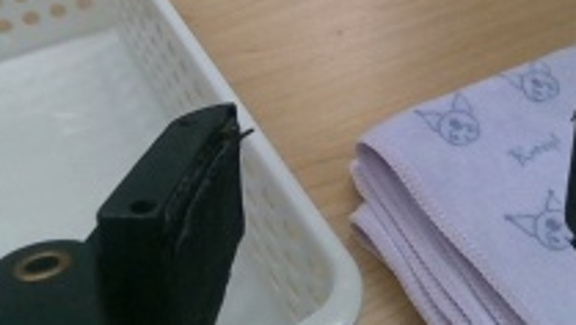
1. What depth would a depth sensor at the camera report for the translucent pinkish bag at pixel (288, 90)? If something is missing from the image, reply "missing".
missing
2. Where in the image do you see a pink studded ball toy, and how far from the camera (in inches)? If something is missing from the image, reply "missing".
missing
3. Measure how far the spot at pixel (502, 9) and the cloth at pixel (478, 183) are from each other. If something is missing from the image, reply "missing".
That's roughly 6.9 inches.
4. Depth estimate for the spot at pixel (48, 213), please.
11.1 inches or so.
5. How far does the spot at pixel (221, 1) lie from the point of view of this shot?
The spot at pixel (221, 1) sits about 15.4 inches away.
